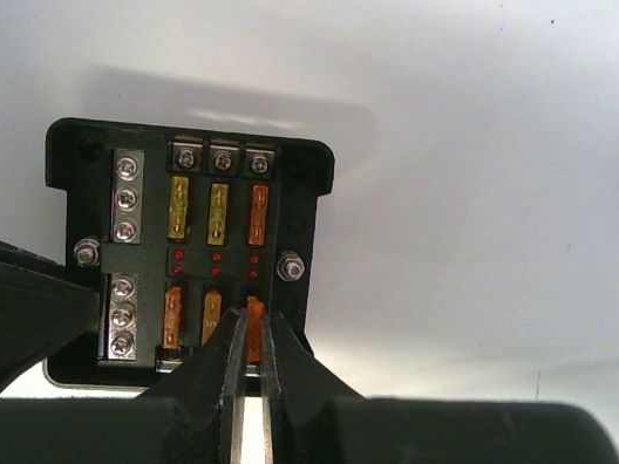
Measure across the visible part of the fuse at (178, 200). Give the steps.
Actual span ~ 2.0 cm
Opposite edges: (176, 238), (180, 176)
Span in the image = sqrt((180 - 176)**2 + (238 - 176)**2) = 62 px
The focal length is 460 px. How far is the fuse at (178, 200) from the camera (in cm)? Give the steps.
Depth = focal length * actual span / span in the image = 460 * 2.0 / 62 = 14.8 cm
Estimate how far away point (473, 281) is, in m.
0.190
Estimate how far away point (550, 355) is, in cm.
19.9
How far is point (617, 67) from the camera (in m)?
0.180
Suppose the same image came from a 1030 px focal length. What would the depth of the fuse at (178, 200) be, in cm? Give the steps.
Depth = focal length * actual span / span in the image = 1030 * 2.0 / 62 = 33.2 cm
